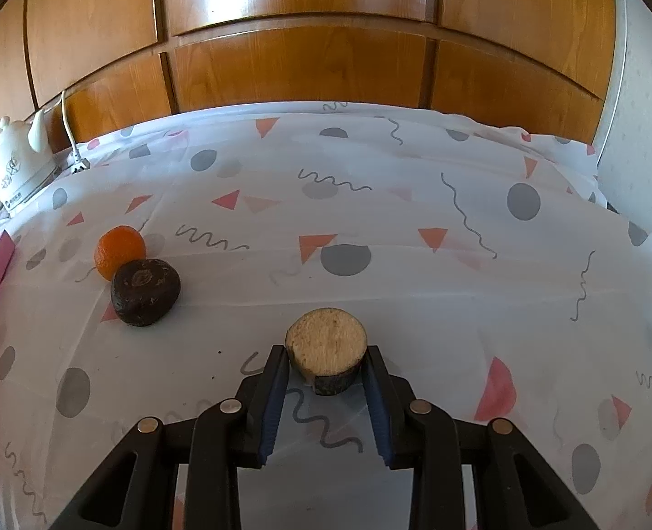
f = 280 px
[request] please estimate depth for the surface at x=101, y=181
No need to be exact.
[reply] 247 millimetres
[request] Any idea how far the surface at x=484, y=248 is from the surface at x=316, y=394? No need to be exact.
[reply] 155 millimetres
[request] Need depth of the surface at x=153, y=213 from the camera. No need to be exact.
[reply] 213 millimetres
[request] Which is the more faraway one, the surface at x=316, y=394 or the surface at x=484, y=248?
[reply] the surface at x=484, y=248
